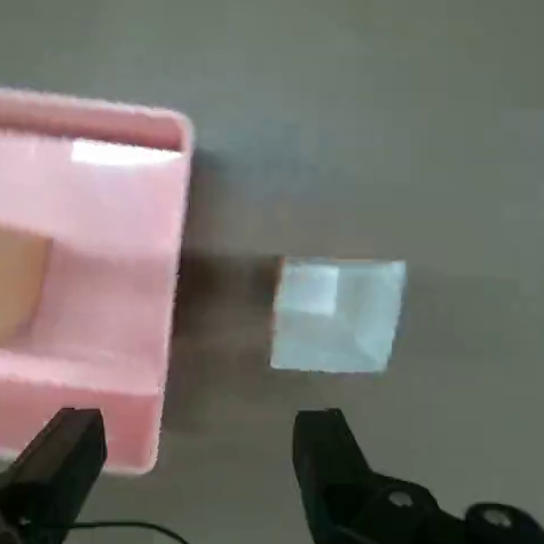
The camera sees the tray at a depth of 367 millimeters.
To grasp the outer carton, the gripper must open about 78 millimeters.
